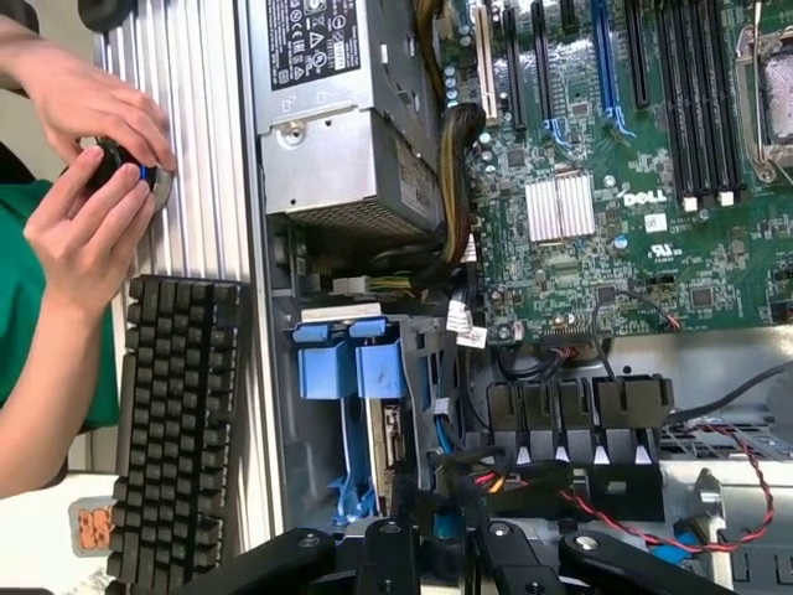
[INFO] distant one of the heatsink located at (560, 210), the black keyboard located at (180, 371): black keyboard
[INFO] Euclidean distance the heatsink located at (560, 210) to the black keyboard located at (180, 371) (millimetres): 341
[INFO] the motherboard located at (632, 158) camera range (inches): 13
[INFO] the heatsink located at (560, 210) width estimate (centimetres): 4
